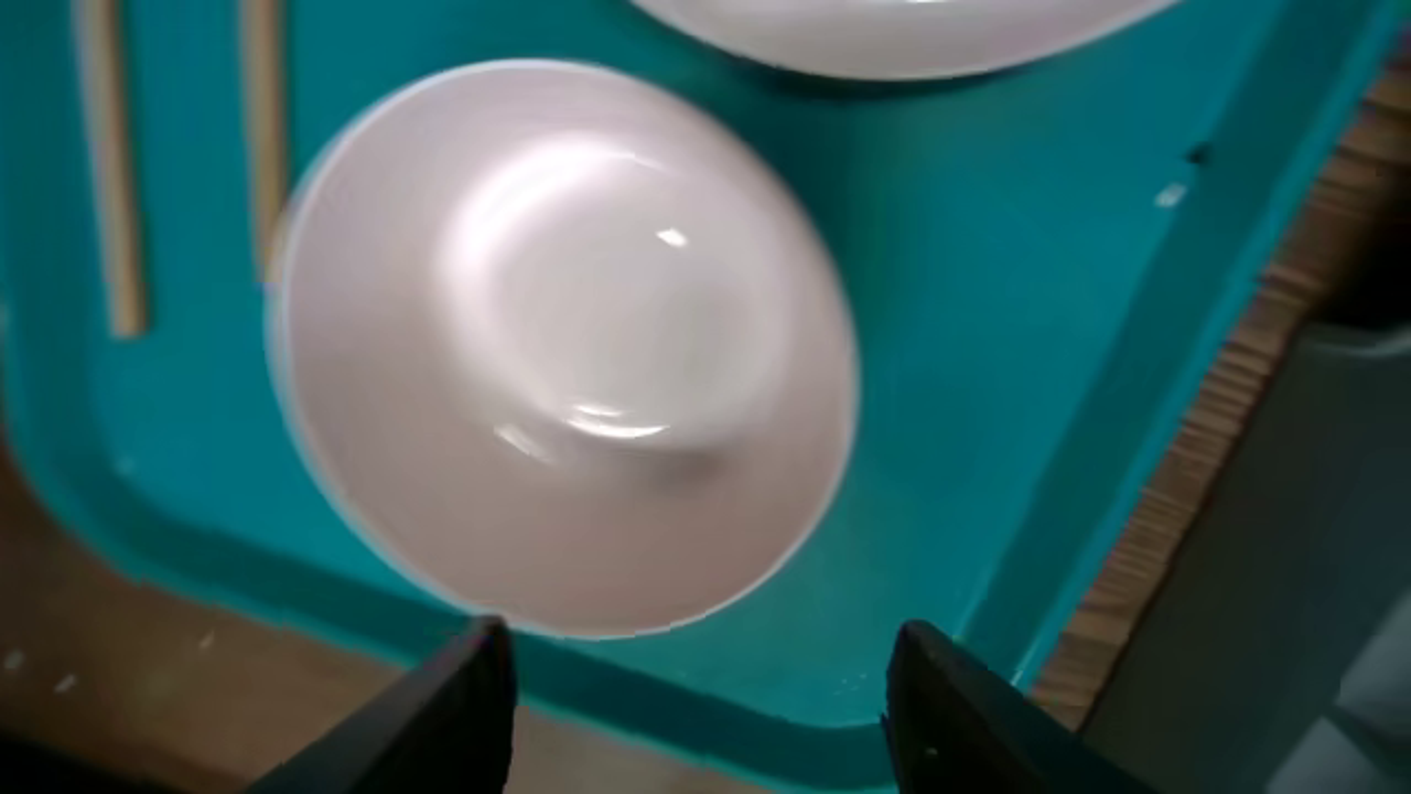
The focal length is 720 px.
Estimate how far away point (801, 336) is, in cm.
16.0
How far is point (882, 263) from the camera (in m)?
0.170
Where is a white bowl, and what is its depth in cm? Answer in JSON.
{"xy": [561, 331], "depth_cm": 18.1}
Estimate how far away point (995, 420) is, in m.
0.178
